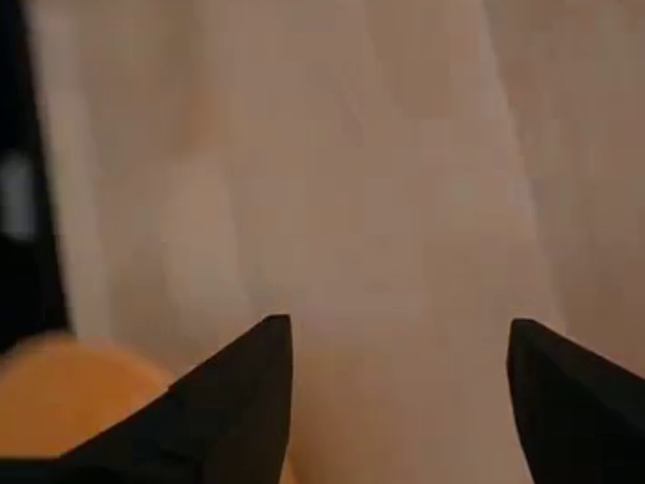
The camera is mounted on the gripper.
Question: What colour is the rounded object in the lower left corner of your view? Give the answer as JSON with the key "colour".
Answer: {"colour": "orange"}

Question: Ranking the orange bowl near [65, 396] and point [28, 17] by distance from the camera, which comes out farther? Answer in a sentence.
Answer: Point [28, 17] sits farther back.

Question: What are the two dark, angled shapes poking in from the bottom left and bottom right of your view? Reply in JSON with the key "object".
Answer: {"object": "gripper fingers"}

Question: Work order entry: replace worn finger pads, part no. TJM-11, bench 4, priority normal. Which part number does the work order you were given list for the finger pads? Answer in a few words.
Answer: Part no. TJM-11

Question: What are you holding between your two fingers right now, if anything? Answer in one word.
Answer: Nothing

